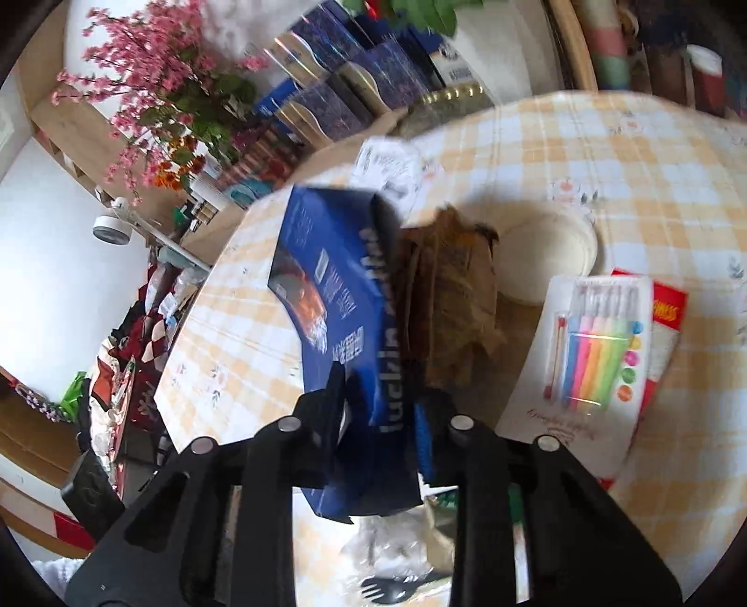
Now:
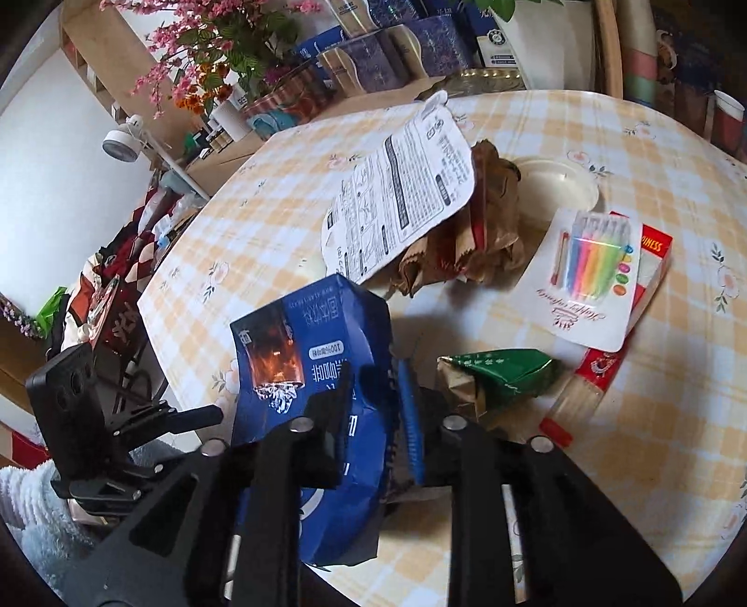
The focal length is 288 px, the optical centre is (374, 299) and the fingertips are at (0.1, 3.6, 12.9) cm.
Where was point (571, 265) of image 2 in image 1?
[568, 372]
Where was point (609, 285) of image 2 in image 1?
[613, 389]
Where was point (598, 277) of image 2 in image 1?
[599, 384]
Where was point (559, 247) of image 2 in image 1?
[554, 341]
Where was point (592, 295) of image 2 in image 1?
[592, 405]
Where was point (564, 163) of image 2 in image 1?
[551, 201]
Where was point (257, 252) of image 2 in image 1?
[251, 356]
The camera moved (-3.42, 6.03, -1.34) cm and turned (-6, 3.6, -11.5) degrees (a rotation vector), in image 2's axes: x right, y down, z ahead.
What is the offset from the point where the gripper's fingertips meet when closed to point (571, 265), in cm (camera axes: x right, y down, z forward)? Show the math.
Match in image 1: (568, 372)
Lens distortion: too large to triangulate
Depth by eye ≈ 13.7 cm
Right of the camera ≈ 11.4 cm
Down from the camera ≈ -2.0 cm
From the fingertips = (right, down, depth) - fingertips = (11.4, -2.0, 13.7) - (0.1, 3.6, 12.9) = (11.3, -5.6, 0.8) cm
Would the fingertips close on that exact spot? no
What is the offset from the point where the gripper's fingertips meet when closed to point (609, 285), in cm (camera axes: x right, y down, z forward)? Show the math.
Match in image 1: (613, 389)
Lens distortion: too large to triangulate
Depth by eye ≈ 11.8 cm
Right of the camera ≈ 12.9 cm
Down from the camera ≈ -0.8 cm
From the fingertips = (right, down, depth) - fingertips = (12.9, -0.8, 11.8) - (0.1, 3.6, 12.9) = (12.8, -4.4, -1.1) cm
Would the fingertips close on that exact spot? no
